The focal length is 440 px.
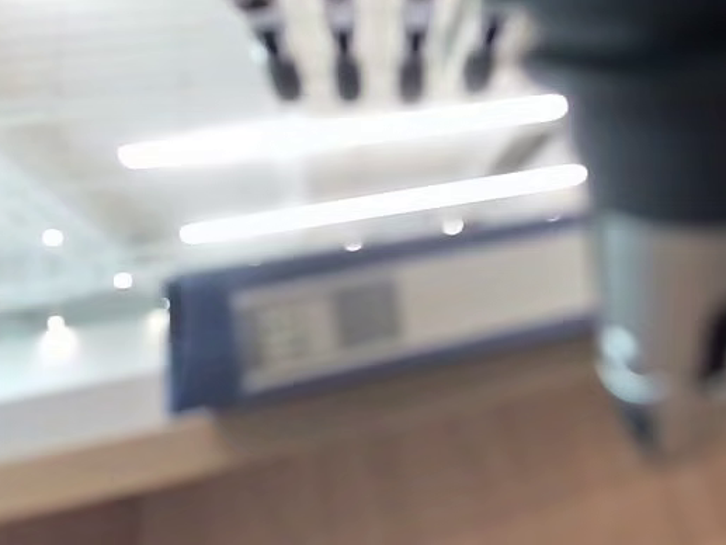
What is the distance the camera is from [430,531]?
343 millimetres

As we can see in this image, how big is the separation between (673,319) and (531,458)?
0.328 m

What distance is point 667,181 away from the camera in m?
0.065

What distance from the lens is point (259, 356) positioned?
0.614 feet

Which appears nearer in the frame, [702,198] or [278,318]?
[702,198]

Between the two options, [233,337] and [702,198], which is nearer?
[702,198]

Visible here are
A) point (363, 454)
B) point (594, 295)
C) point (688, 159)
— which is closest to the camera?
point (688, 159)

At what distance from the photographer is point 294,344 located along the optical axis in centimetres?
18.8

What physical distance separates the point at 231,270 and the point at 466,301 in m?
0.100

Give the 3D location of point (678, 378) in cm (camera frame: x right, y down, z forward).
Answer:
(5.0, 1.7, 6.6)

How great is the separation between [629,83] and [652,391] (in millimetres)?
48

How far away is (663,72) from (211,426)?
21.3 cm

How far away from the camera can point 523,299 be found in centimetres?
18.2

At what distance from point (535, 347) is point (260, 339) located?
119mm

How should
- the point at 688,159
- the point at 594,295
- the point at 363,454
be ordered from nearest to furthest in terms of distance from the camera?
1. the point at 688,159
2. the point at 594,295
3. the point at 363,454

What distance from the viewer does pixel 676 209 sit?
6.8cm

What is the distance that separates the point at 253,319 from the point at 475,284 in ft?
0.310

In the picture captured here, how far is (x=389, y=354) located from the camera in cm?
18.6

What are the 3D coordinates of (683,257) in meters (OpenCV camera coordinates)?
(0.055, -0.002, 0.071)

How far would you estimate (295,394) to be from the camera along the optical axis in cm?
19.0

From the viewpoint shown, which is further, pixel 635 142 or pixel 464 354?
pixel 464 354

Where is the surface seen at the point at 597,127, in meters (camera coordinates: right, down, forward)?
(0.035, -0.022, 0.064)

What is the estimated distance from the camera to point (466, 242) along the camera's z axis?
183 mm
